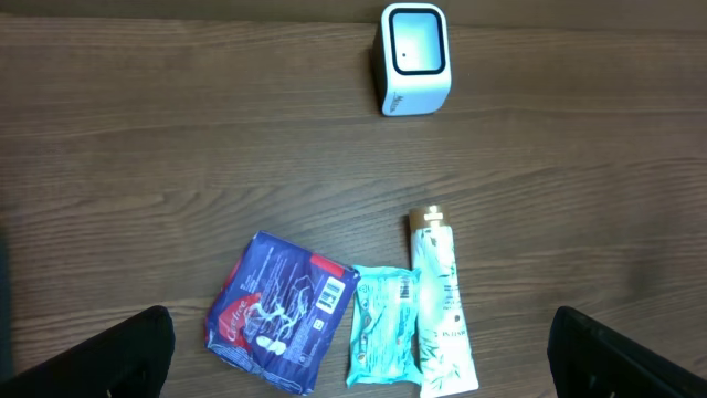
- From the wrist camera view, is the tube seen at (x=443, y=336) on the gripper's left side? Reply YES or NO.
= NO
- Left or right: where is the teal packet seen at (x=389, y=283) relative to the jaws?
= right
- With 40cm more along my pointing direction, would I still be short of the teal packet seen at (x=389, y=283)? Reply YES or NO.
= NO
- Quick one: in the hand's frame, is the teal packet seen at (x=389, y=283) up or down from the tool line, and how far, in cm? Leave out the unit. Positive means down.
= 19.2
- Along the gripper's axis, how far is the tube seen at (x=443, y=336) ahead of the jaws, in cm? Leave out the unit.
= 21.5
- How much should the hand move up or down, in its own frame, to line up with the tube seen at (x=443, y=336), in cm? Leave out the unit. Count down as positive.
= 23.4
